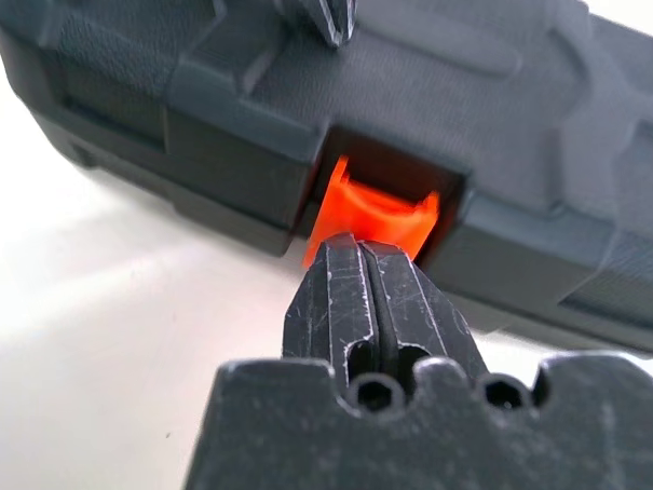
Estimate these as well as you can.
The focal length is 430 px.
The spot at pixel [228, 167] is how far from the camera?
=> about 112 mm
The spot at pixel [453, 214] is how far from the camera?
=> about 100 mm
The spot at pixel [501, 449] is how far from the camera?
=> about 44 mm
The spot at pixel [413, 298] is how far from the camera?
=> about 71 mm
